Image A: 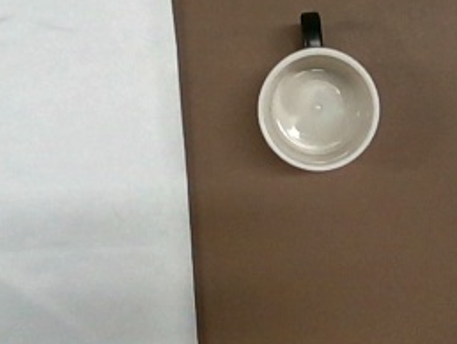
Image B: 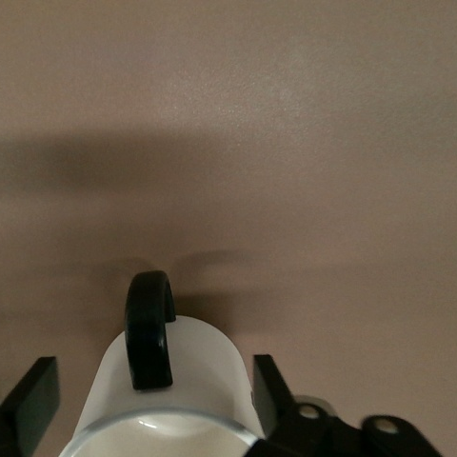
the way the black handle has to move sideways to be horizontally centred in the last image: right.
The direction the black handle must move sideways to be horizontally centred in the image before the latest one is left.
